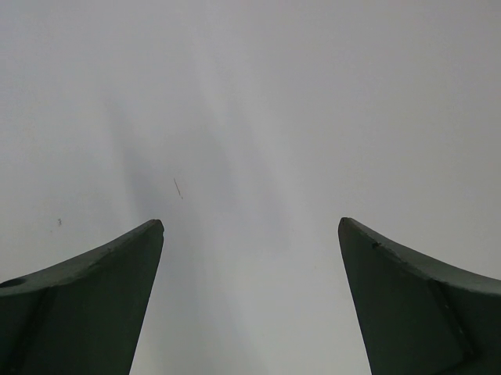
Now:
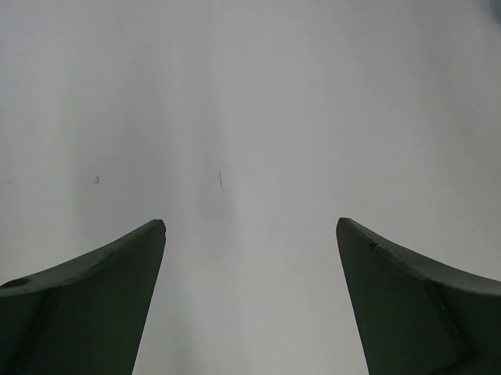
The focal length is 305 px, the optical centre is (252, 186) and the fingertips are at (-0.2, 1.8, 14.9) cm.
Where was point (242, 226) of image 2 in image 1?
[213, 231]
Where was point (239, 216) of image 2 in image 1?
[208, 222]
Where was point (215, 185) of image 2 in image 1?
[176, 196]
